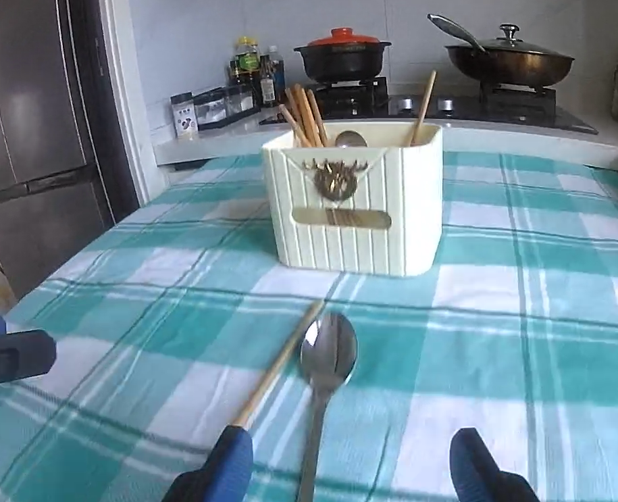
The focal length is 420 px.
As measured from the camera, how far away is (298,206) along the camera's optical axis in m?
0.393

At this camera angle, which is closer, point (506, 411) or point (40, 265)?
point (506, 411)

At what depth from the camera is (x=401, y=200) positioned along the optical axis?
349mm

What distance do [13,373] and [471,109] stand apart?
0.975 meters

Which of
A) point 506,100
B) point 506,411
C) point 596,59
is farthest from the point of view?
point 596,59

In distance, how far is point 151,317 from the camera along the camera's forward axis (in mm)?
384

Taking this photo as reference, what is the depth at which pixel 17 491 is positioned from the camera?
0.206 m

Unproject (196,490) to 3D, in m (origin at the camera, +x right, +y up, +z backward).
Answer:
(-0.027, -0.052, -0.080)

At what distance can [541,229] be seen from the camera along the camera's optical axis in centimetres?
44.6

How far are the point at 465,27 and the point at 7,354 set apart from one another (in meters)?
1.351

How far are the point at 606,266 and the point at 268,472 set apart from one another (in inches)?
15.18

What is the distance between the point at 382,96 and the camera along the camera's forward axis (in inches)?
42.00

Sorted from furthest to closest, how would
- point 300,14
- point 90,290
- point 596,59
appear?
1. point 300,14
2. point 596,59
3. point 90,290

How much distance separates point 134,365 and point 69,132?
2.985 feet

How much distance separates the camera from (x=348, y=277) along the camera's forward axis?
398 mm

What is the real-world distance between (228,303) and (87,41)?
0.835 m

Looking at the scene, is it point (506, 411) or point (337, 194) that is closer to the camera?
point (506, 411)

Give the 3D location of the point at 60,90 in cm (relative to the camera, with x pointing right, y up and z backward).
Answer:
(-65.6, 45.1, -89.9)

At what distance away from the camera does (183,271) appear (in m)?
0.456

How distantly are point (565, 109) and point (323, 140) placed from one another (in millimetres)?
1017

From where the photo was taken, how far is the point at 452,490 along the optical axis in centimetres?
18.6

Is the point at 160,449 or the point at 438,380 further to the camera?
the point at 438,380

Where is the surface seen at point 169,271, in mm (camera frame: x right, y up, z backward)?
(-162, -20, -464)
